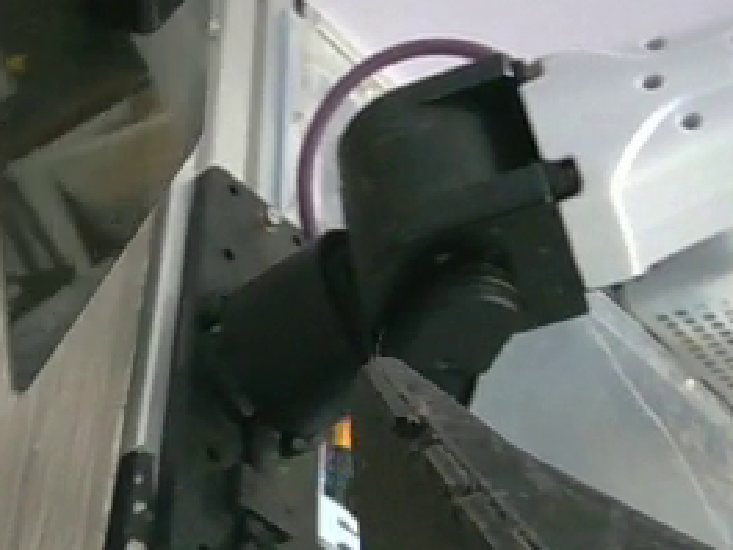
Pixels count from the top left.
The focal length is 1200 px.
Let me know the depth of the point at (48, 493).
14 inches
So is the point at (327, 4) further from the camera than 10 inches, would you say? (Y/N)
Y
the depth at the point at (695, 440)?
33 inches
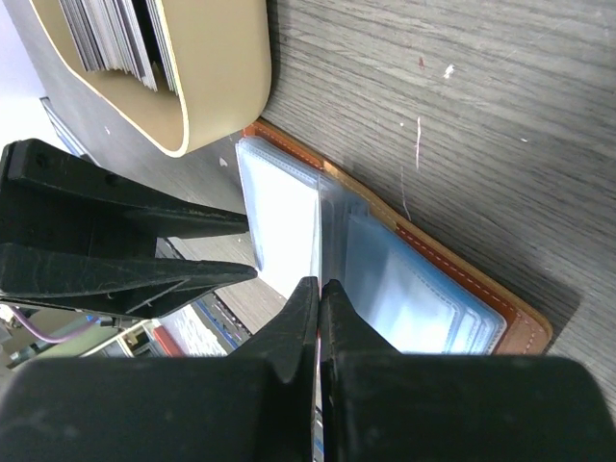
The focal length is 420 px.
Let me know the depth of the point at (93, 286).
8 inches
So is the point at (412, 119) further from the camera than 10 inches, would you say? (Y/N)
N
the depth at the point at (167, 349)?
35 inches
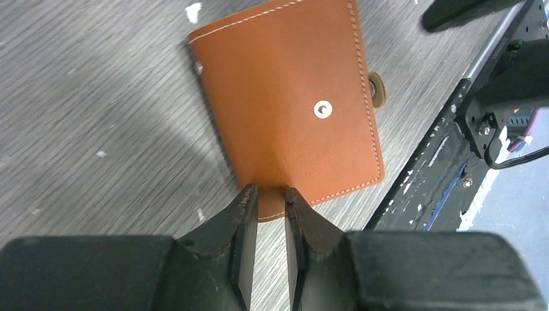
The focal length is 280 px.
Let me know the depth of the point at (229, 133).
5 inches
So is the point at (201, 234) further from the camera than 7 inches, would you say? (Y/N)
N
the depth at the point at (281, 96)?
5 inches
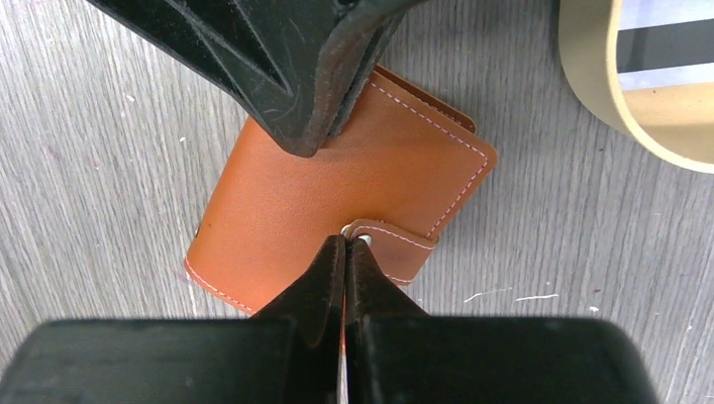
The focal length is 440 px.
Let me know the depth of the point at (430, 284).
7 inches
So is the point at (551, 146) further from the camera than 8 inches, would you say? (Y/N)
N
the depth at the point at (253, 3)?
3 inches
